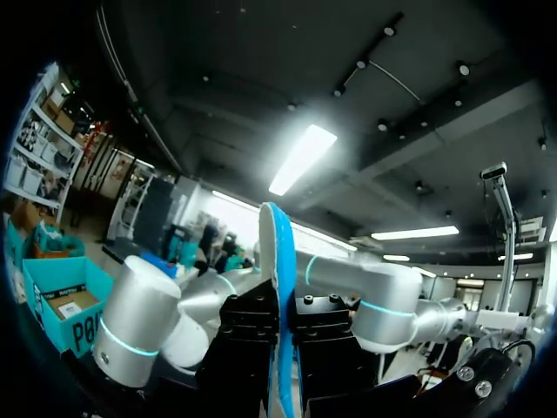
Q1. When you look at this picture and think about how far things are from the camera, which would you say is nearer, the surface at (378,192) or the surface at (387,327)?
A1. surface at (387,327)

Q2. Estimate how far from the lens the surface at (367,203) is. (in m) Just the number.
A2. 3.36

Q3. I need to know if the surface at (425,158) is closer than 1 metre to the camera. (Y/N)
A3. N

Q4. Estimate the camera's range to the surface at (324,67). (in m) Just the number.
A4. 1.36

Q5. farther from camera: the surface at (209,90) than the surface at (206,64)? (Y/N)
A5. Y

